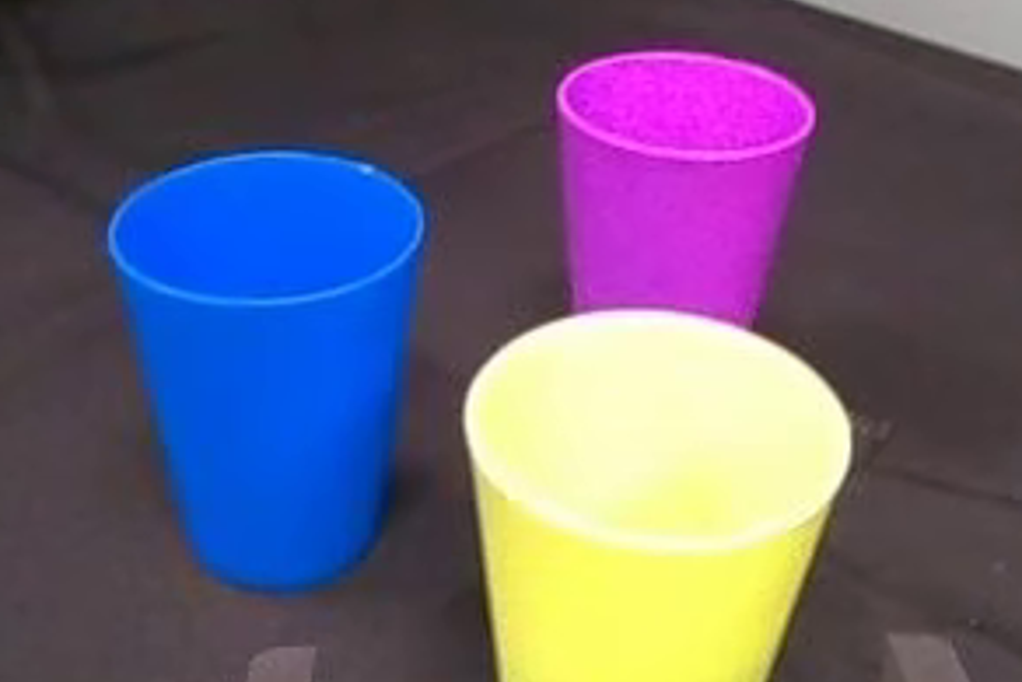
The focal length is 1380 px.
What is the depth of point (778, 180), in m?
0.33
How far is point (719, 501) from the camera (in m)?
0.26
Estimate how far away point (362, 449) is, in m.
0.29
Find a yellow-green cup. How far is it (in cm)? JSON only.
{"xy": [649, 557], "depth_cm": 20.7}
